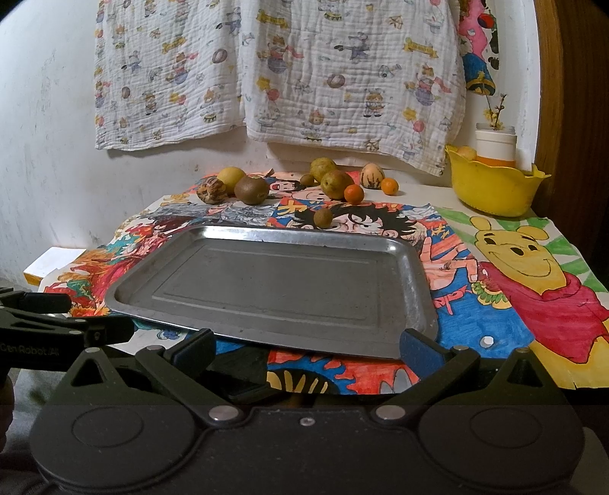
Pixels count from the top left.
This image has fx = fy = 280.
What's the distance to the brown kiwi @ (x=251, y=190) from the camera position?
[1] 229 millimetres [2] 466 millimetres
2
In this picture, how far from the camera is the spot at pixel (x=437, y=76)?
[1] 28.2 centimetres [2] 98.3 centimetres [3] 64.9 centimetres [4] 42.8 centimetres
4
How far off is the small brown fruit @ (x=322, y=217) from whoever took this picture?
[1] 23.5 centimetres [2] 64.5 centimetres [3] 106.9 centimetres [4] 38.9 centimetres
4
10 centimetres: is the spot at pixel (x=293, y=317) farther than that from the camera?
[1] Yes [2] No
1
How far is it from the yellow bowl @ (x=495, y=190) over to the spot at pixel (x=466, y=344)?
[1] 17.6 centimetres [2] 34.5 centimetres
2
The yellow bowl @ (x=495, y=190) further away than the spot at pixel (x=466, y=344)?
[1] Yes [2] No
1
